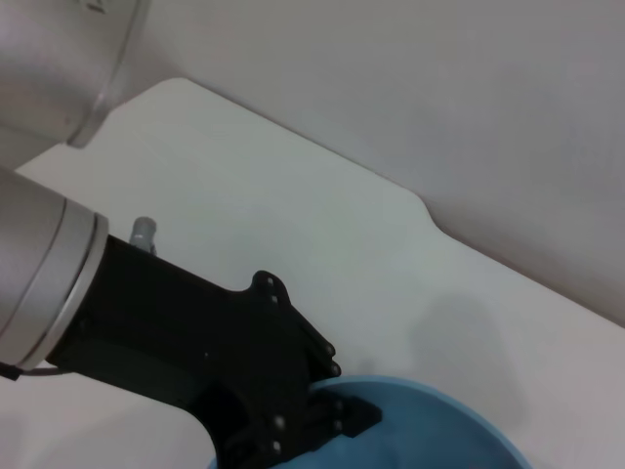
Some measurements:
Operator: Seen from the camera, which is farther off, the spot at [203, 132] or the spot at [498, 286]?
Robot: spot at [203, 132]
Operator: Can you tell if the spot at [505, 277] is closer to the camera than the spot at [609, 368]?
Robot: No
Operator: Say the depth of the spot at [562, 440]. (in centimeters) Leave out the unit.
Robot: 34.5
